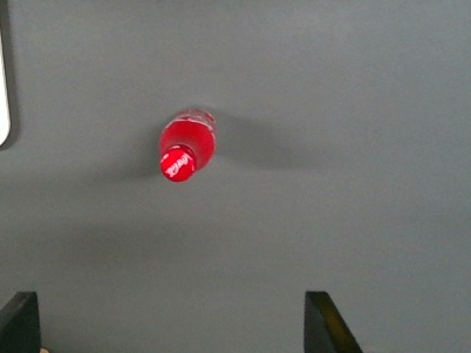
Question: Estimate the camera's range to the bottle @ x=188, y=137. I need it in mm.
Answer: About 377 mm from the camera.

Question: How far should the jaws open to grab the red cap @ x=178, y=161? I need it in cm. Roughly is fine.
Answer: My estimate is 3 cm.

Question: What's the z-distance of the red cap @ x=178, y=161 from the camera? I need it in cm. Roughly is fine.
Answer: Around 35 cm.

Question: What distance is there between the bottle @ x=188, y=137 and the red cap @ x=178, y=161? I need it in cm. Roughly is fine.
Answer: Roughly 3 cm.

